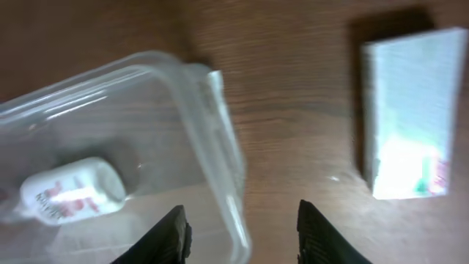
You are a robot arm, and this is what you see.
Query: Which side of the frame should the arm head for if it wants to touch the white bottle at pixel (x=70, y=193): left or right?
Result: Left
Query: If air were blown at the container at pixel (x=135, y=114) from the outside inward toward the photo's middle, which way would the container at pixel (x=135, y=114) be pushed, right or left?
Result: Right
